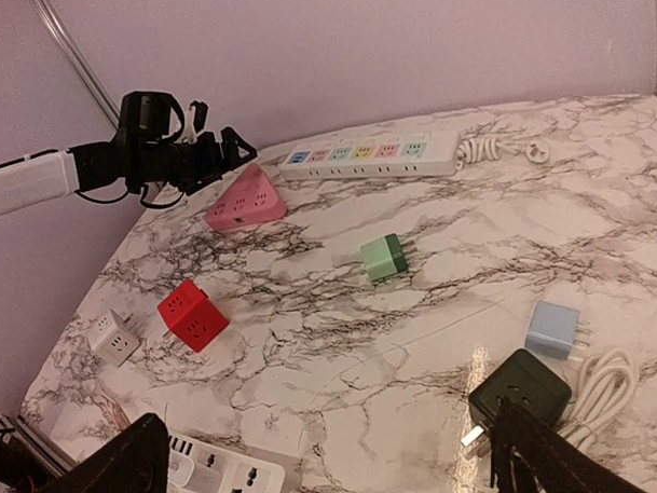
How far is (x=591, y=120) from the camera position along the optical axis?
460mm

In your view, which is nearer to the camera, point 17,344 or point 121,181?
point 17,344

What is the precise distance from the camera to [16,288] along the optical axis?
58.8 centimetres

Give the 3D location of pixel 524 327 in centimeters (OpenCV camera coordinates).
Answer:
(18.1, 7.4, 30.6)

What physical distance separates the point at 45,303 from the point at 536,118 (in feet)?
3.344

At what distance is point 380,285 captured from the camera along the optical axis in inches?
16.17

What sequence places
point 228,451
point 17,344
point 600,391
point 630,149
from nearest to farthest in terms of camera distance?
1. point 600,391
2. point 228,451
3. point 630,149
4. point 17,344

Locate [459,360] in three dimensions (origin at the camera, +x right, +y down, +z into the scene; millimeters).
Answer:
(118, 103, 312)

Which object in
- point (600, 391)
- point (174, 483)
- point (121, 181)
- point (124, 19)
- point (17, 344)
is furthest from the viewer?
point (121, 181)

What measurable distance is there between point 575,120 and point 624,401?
0.452m

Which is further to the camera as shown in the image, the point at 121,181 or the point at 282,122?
the point at 121,181

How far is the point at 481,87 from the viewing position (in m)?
0.582

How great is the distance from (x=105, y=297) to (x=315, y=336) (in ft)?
1.609

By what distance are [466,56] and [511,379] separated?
0.536 meters

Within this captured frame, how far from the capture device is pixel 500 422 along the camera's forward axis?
0.300ft

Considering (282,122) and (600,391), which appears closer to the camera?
(600,391)

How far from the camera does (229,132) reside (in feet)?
1.746

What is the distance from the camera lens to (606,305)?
0.919 feet

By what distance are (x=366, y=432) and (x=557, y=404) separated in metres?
0.164

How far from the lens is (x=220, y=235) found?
24.22 inches

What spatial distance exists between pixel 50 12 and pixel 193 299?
86.6cm

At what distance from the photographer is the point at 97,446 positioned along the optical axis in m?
0.385

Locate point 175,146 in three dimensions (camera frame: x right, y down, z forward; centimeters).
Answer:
(-22.0, -14.5, 49.3)
